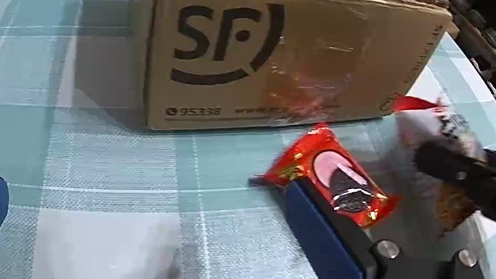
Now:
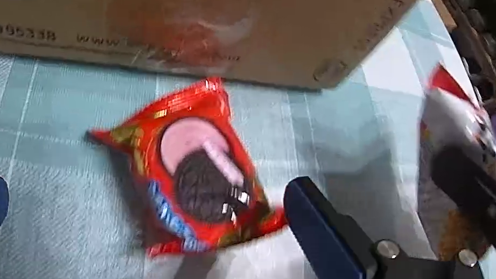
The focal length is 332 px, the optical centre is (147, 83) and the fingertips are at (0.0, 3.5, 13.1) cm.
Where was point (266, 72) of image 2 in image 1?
[352, 112]
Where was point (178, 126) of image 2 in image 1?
[320, 157]
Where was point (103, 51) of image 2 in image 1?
[250, 118]
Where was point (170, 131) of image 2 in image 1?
[316, 161]
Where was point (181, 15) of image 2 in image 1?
[306, 84]
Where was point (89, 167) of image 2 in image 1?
[259, 203]
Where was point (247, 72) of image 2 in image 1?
[340, 115]
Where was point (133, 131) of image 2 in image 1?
[292, 168]
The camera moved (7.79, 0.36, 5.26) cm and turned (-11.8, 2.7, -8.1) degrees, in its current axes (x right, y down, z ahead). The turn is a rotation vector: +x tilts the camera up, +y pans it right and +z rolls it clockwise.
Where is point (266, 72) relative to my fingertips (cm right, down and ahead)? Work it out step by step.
Match in image 1: (352, 112)
Lens distortion: too large to triangulate
Estimated depth ≈ 17.4 cm
Right of the camera ≈ 6.5 cm
Down from the camera ≈ -0.6 cm
From the fingertips = (right, down, depth) − fingertips = (6.5, -0.6, 17.4) − (0.0, 3.5, 13.1) = (6.5, -4.1, 4.3) cm
Is that point where the fingertips would close? no
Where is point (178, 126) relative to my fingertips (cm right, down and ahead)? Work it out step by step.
Match in image 1: (320, 157)
Lens distortion: too large to triangulate
Estimated depth ≈ 13.8 cm
Right of the camera = (x − centre x) × depth / focal length = (178 − 147) × 13.8 / 332 = 1.3 cm
Down from the camera = (y − centre y) × depth / focal length = (126 − 83) × 13.8 / 332 = 1.8 cm
From the fingertips = (right, down, depth) − fingertips = (1.3, 1.8, 13.8) − (0.0, 3.5, 13.1) = (1.3, -1.7, 0.7) cm
Is that point where the fingertips would close? maybe
